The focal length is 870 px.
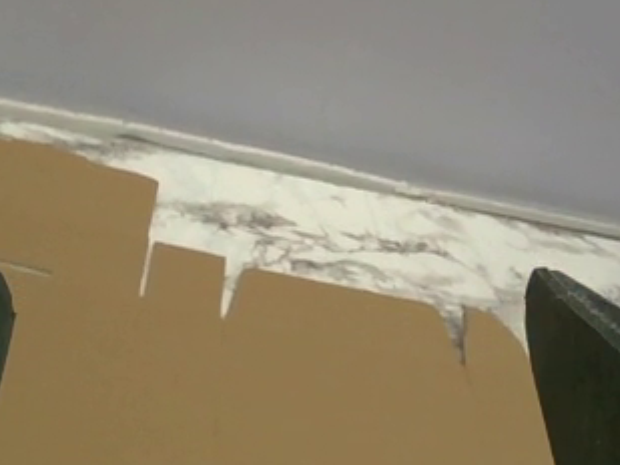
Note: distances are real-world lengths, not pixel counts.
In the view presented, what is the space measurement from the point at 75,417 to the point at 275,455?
0.399ft

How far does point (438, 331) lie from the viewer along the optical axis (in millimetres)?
682

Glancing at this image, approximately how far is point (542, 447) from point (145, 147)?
398 millimetres

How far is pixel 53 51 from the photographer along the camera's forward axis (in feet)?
2.348

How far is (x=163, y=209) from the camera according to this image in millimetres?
686

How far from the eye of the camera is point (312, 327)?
0.638 metres

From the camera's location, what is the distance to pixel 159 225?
0.667 m

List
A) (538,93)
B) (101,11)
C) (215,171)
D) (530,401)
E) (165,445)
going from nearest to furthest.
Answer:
(165,445)
(530,401)
(101,11)
(215,171)
(538,93)

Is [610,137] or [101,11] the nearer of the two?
[101,11]

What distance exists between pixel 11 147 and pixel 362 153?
32.2cm

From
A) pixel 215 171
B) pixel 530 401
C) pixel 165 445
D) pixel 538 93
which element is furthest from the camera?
pixel 538 93

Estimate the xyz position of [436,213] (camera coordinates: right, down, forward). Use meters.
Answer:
(0.119, -0.019, 0.818)

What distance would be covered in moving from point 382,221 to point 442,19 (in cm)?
18.6

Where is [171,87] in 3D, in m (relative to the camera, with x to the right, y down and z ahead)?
(-0.121, -0.127, 0.754)

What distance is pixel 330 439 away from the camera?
1.840ft

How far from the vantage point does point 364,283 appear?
2.298 ft

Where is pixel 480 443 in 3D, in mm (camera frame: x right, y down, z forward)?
(117, 144, 604)

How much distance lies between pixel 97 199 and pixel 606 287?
47.3 cm

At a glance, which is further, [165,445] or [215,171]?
[215,171]

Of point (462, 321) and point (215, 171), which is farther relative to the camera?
point (215, 171)

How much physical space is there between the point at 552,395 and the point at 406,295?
57.2cm

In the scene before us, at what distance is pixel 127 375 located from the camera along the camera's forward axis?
0.546 m

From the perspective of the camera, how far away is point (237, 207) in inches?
28.33
